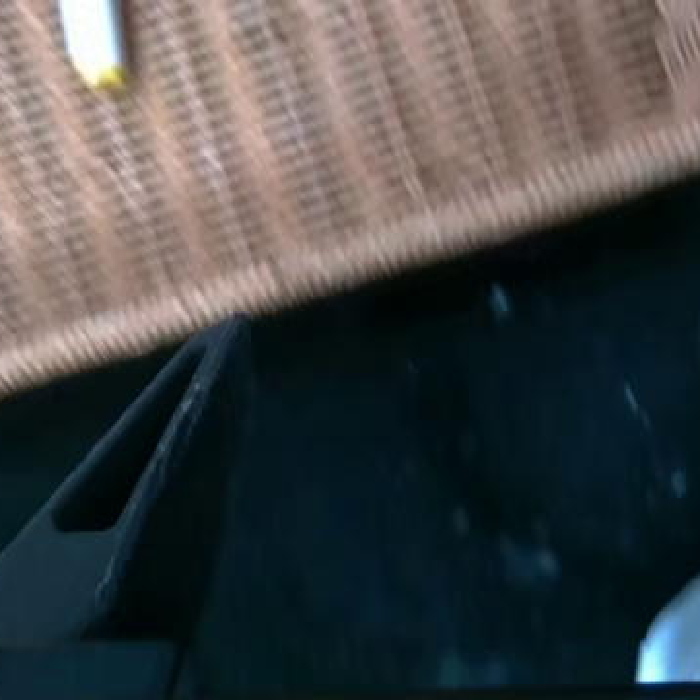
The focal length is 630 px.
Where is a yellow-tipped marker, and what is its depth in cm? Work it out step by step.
Pixel: (94, 30)
Edge pixels: (66, 47), (126, 41)
Apparent size = sqrt((126 - 66)^2 + (47 - 41)^2) = 60 px
Physical size ≈ 1.8 cm
Depth = focal length * physical size / apparent size = 630 * 1.8 / 60 = 18.9 cm
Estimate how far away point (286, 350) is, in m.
0.22
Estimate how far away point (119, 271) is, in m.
0.21
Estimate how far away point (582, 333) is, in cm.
22.1
